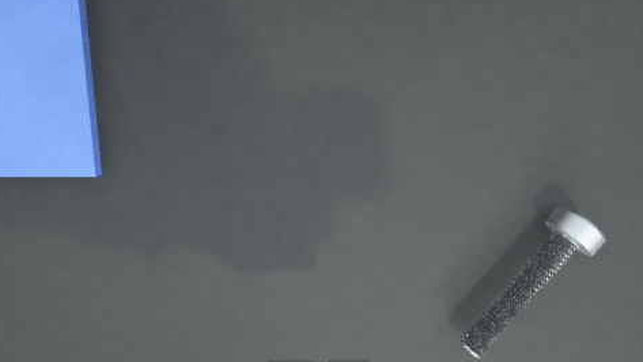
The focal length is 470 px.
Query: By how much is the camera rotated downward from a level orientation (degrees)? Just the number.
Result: 79
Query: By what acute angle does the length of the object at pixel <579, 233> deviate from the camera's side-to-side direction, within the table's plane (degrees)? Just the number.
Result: 51
